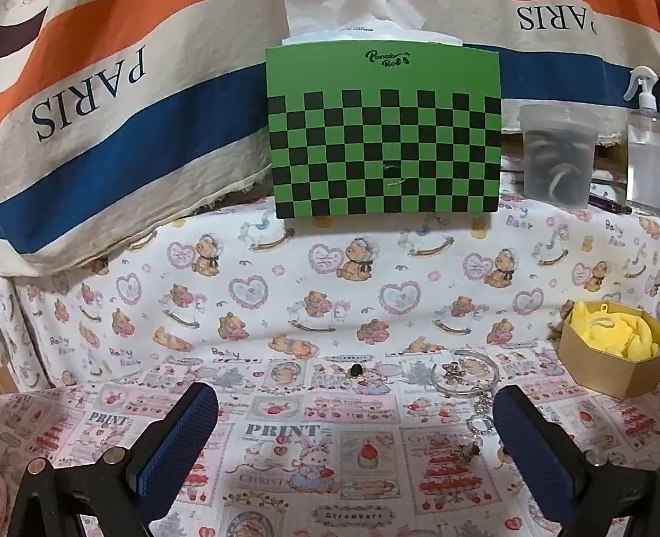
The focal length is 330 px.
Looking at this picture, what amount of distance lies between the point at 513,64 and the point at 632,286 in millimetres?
298

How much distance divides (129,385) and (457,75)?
39.5cm

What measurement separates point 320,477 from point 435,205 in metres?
0.20

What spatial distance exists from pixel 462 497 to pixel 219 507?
0.478 ft

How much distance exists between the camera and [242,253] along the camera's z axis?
0.27 m

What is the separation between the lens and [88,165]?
0.23 m

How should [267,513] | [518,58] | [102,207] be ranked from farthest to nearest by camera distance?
[518,58] > [102,207] > [267,513]

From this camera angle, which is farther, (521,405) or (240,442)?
(240,442)

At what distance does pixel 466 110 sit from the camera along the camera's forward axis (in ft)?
0.67

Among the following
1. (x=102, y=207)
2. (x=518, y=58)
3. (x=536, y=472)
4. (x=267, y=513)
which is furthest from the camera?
(x=518, y=58)

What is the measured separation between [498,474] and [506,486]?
1.1cm

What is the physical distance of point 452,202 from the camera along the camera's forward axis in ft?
0.76

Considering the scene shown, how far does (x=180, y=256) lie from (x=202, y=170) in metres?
0.08

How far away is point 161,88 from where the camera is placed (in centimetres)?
21.5

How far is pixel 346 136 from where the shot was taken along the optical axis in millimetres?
216

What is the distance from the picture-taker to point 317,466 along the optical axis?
17.9 cm

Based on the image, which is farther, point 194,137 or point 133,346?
point 133,346

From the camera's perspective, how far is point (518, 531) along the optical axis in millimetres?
111

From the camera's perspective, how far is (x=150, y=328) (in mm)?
300

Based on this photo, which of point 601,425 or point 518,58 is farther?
point 518,58

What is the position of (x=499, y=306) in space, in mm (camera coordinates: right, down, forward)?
(161, 34, 278)

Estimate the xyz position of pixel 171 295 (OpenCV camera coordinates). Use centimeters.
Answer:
(-15.4, 2.4, 28.7)

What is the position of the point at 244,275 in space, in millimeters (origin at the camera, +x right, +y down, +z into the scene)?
(-74, 5, 276)
